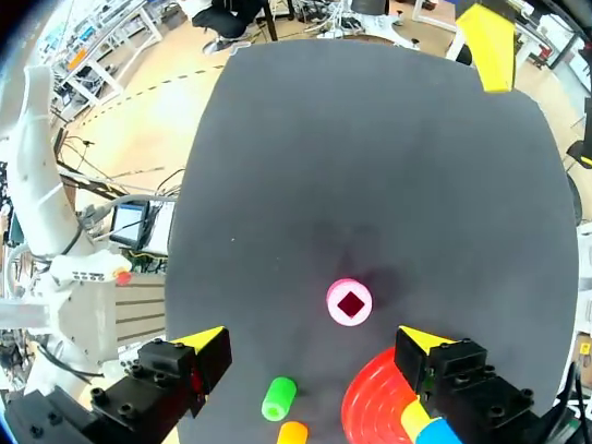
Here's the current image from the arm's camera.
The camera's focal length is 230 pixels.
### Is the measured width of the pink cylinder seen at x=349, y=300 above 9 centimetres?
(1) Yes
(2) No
2

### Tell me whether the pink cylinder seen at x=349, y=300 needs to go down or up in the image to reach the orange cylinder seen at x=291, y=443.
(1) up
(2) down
2

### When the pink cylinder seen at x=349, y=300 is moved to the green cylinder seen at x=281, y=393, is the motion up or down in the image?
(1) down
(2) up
1

